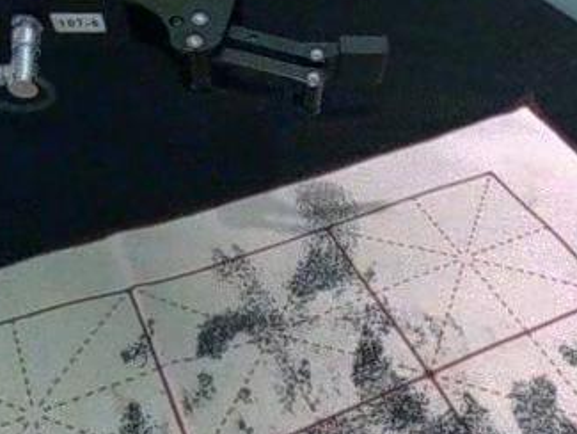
Q1. Estimate the camera's range to the surface at (98, 251). (Unit: cm) Leave out the unit.
A1. 34.5

Q2. Depth to the surface at (492, 413), please. (Unit: cm) Leave out the unit.
A2. 26.2

Q3. How far does the surface at (497, 319) sit from the surface at (492, 413) in cm? Leave out the unit.
A3. 4.9

Q4. how far away is the surface at (377, 68) from the camera in this shot
(Unit: cm) Leave out the unit.
A4. 25.9

Q5. For the surface at (497, 105) and the surface at (497, 319), whose distance to the camera is larger?
A5. surface at (497, 105)

Q6. Pick the nearer of the surface at (560, 289) and the surface at (226, 120).
A6. surface at (560, 289)

Q7. how far is it the surface at (226, 120) to the surface at (377, 68)
(Unit: cm) Leave out the unit.
A7. 17.8

